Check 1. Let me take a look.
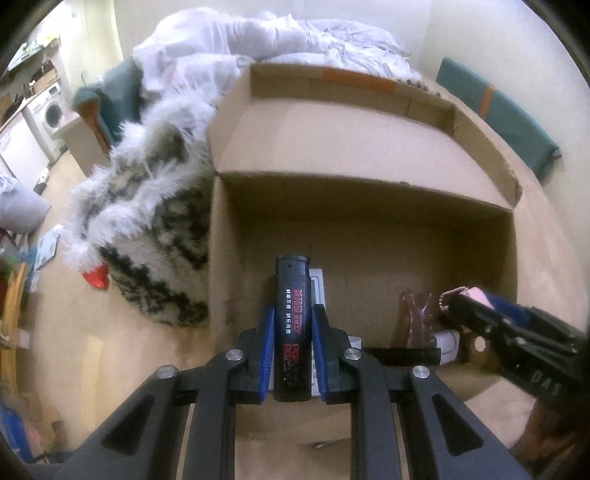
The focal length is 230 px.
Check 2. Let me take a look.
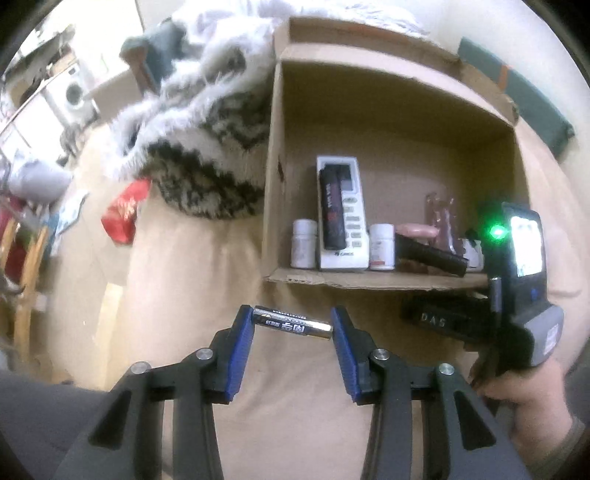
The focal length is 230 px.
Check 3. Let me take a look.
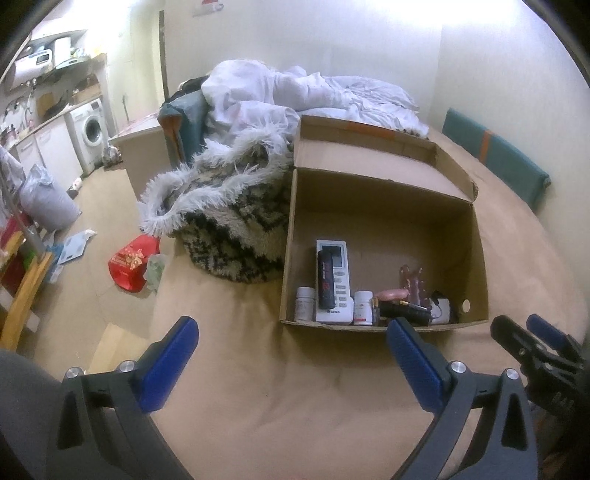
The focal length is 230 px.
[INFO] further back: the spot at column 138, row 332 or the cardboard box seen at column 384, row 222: the spot at column 138, row 332
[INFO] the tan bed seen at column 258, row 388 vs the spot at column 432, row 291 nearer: the tan bed seen at column 258, row 388
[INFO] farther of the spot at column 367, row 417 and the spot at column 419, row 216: the spot at column 419, row 216
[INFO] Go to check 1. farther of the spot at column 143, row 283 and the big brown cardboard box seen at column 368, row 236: the big brown cardboard box seen at column 368, row 236
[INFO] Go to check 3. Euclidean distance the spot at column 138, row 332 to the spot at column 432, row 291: 94.8 centimeters
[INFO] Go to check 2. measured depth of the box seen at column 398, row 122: 21.8 centimeters
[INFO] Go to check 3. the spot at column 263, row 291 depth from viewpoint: 32.8 centimeters
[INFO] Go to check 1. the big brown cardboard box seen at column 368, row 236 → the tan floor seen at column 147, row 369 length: 30.0 centimeters
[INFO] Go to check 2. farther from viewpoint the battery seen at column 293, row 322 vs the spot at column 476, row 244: the spot at column 476, row 244
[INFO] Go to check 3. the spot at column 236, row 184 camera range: 32.6 centimeters
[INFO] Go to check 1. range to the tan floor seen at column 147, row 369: 19.9 centimeters
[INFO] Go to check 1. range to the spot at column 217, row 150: 13.3 centimeters
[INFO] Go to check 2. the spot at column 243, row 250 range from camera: 24.1 centimeters
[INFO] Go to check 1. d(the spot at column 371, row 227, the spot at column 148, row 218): 23.6 centimeters
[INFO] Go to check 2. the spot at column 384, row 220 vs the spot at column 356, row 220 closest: the spot at column 356, row 220
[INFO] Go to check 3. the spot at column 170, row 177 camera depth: 36.6 centimeters
